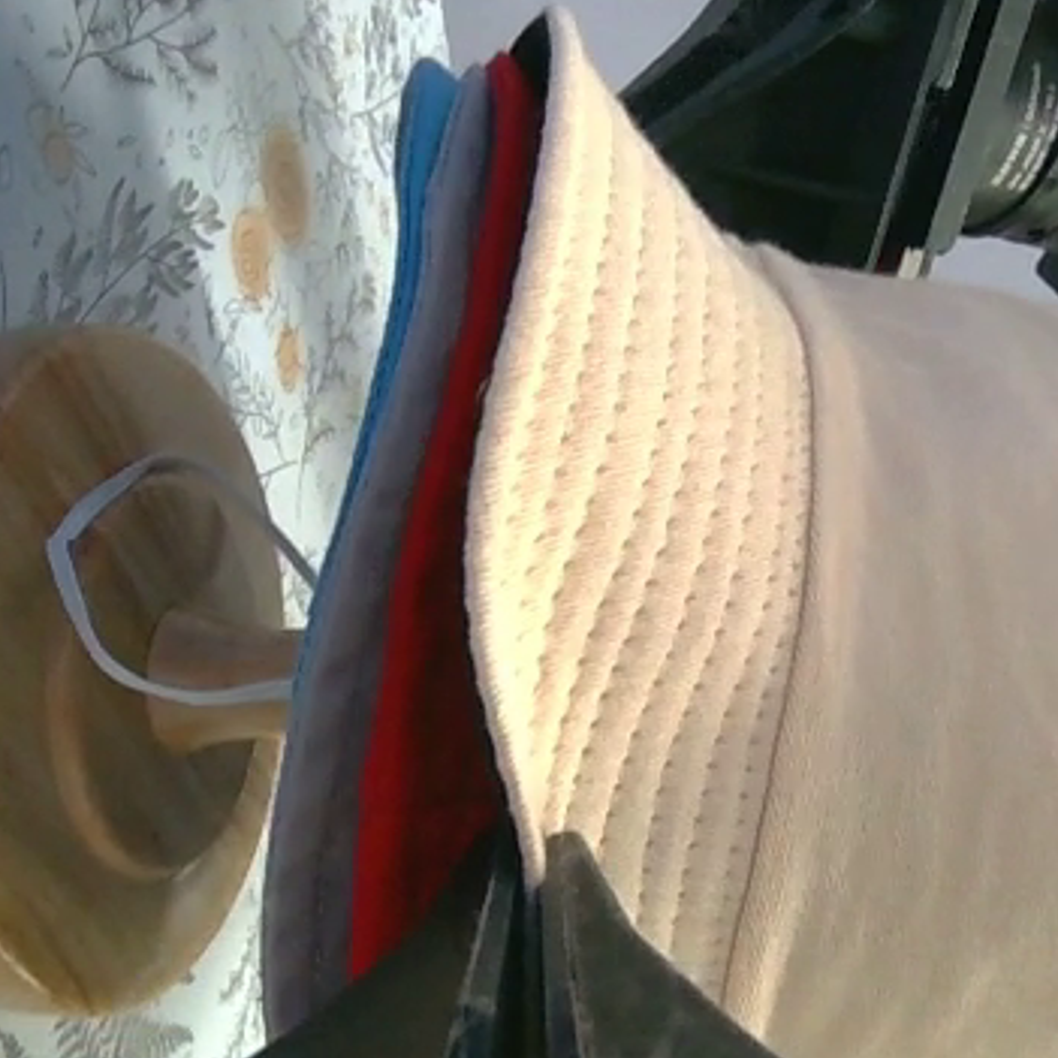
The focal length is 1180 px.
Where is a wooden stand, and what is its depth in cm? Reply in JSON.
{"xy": [4, 746], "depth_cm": 21.4}
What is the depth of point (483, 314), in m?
0.141
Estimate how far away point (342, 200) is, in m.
0.439
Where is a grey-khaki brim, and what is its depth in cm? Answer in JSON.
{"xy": [336, 776], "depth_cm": 14.2}
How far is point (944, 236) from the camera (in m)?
0.296
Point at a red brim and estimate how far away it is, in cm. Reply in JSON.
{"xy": [456, 655], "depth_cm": 13.9}
